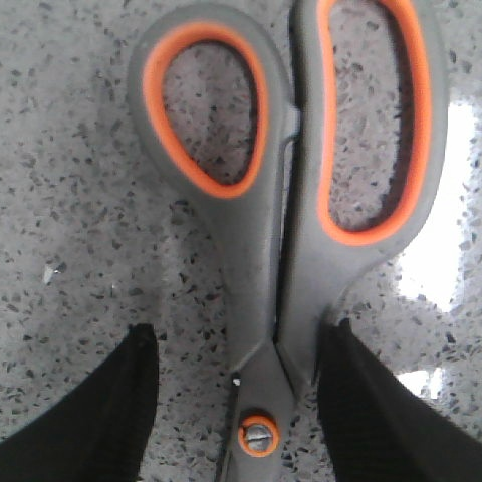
In gripper-forward terms, how far away is the scissors at pixel <253, 241> from the tips? Round it. Answer: Approx. 0.02 m
What's the camera depth reading for the orange pivot screw at pixel <259, 435>? Round it. Answer: Approx. 0.13 m
For the gripper to line up with the scissors at pixel <253, 241>, what vertical move in the gripper's own frame is needed? Round it. Answer: Up by 0.02 m
